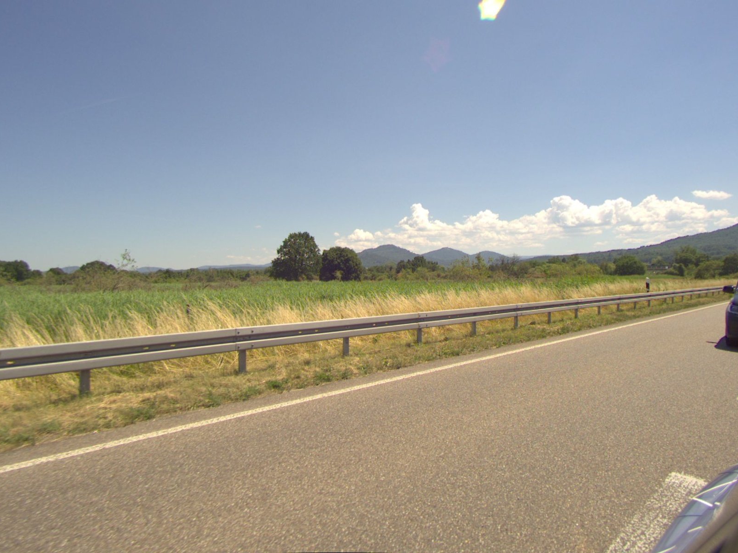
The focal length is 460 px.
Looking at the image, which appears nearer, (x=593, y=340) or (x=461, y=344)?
(x=461, y=344)

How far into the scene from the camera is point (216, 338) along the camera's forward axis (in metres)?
6.03

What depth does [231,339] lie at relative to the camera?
241 inches

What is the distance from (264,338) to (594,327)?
9823mm

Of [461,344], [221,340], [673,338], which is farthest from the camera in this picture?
[673,338]

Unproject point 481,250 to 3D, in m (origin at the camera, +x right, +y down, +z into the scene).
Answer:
(17.29, -3.96, 72.11)

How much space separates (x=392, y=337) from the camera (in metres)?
10.9

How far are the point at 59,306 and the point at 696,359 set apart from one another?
22579 millimetres

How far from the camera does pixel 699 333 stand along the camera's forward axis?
1172 cm

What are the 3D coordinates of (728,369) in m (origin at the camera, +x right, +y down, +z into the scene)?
(5.48, 1.37, 7.40)

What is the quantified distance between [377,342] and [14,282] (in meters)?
35.2

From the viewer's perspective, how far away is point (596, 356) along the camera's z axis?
848 cm

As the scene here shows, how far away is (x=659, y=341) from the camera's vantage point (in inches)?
410

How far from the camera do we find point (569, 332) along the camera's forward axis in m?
11.8

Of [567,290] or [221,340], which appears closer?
[221,340]

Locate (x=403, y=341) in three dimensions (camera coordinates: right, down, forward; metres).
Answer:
(0.66, 1.24, 9.08)

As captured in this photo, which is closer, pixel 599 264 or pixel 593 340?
pixel 593 340

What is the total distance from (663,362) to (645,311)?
10.4 meters

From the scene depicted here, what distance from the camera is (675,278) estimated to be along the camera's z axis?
32.1 m

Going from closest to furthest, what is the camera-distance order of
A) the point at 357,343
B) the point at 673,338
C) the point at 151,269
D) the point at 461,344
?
the point at 461,344 < the point at 357,343 < the point at 673,338 < the point at 151,269

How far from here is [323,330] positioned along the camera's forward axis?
23.9ft

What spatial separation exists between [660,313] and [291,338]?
15880mm

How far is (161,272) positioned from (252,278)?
41.4ft
